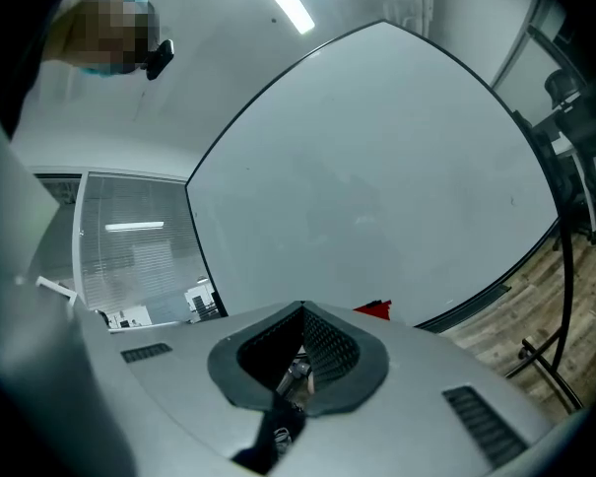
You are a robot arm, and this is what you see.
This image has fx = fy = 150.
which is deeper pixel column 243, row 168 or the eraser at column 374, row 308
Pixel column 243, row 168
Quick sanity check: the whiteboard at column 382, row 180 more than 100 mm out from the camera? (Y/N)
Y
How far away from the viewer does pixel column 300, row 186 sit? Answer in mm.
Around 349 mm
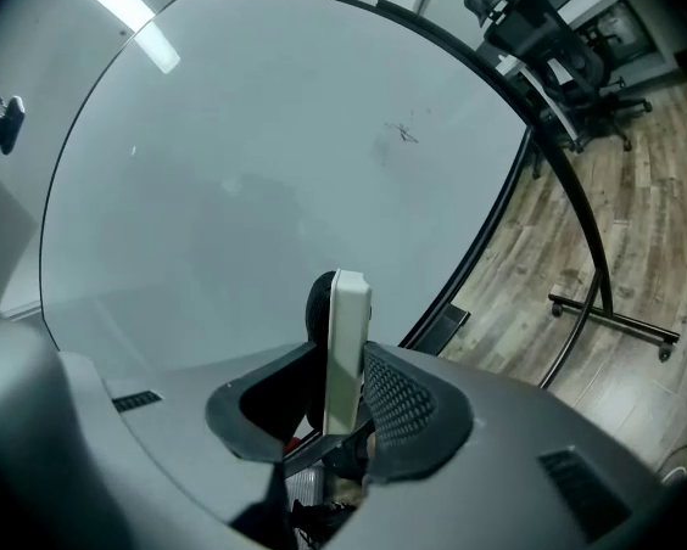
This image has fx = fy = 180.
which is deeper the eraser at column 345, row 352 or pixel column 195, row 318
Pixel column 195, row 318
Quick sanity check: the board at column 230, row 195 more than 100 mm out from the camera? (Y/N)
Y
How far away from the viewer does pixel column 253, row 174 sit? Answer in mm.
Around 151 mm
